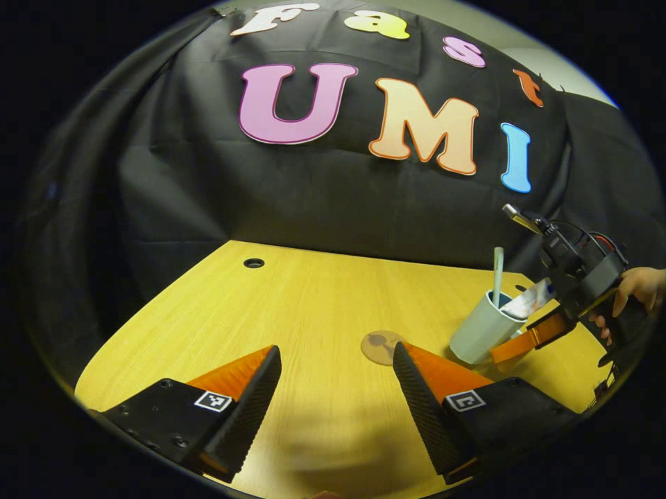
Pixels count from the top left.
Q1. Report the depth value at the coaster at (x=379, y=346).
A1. 30.1 cm

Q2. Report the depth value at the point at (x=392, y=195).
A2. 60.0 cm

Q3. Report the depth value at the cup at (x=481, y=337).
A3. 22.0 cm

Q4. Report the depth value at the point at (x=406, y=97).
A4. 46.4 cm

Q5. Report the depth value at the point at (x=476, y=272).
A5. 67.2 cm

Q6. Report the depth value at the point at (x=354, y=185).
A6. 58.2 cm

